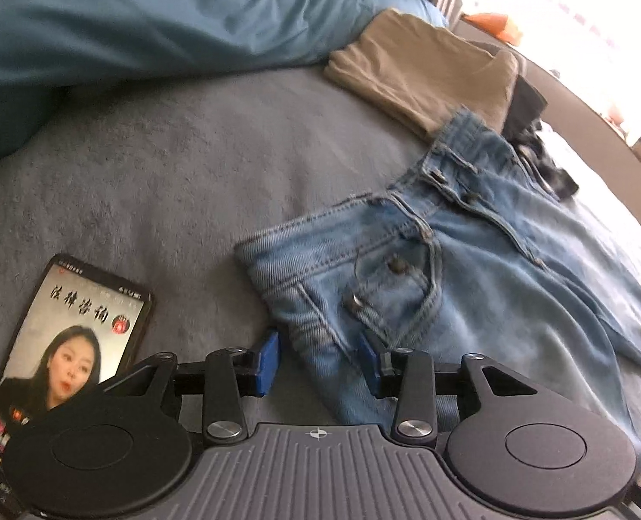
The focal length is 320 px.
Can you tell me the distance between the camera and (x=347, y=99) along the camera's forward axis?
33.4 centimetres

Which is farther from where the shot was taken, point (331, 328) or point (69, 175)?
point (69, 175)

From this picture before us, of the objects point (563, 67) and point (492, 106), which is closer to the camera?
point (492, 106)

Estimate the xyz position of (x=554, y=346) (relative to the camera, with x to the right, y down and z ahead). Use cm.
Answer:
(16.6, 6.2, 17.8)

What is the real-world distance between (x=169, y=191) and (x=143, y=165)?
0.037 meters

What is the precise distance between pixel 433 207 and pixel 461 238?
1.36 inches

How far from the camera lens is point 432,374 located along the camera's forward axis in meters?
0.086

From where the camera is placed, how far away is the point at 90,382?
117mm

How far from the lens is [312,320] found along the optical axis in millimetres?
155

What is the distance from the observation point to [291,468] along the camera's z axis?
5.2 centimetres

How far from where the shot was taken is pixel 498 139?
0.319 m

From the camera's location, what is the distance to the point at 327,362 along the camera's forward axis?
0.480 ft

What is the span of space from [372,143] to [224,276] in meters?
0.198

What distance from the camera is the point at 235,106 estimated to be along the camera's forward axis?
0.885 ft

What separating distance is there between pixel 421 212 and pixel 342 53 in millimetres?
276

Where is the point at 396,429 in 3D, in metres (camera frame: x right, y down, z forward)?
(0.017, 0.038, 0.063)

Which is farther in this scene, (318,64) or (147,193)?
(318,64)

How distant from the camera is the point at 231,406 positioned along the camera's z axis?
7.1 cm

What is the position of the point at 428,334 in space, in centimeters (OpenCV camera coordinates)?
(6.2, 4.3, 17.4)

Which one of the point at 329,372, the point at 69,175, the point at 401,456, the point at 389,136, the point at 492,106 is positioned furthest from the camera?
the point at 492,106

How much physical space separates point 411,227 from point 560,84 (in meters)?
1.490

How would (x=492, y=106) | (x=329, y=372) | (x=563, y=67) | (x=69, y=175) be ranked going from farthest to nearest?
(x=563, y=67) → (x=492, y=106) → (x=69, y=175) → (x=329, y=372)

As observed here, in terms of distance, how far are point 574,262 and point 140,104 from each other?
45.3cm
